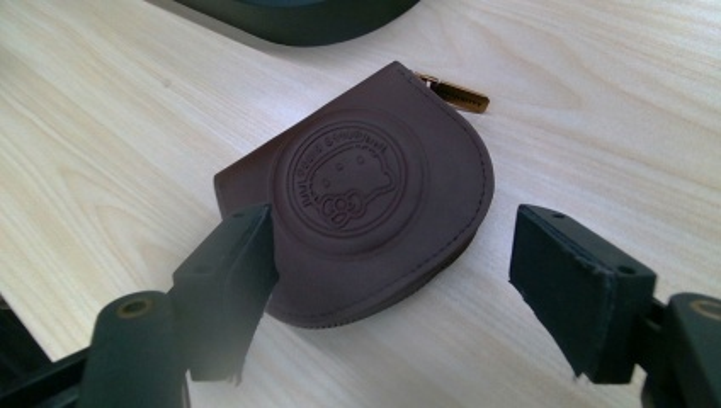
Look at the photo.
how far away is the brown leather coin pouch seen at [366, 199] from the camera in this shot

14.2cm or so.

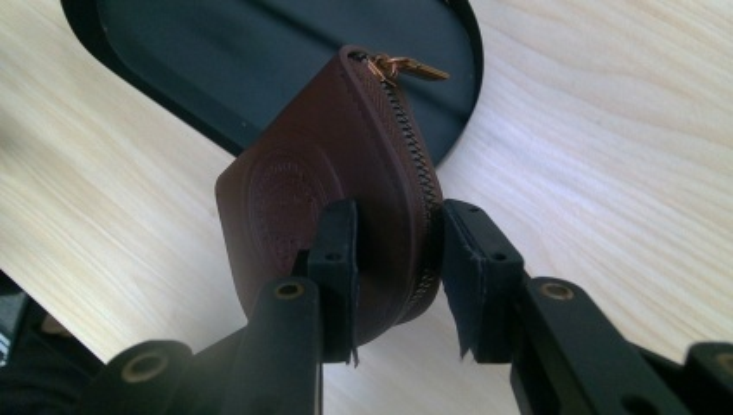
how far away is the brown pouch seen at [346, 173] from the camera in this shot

11.2cm or so.

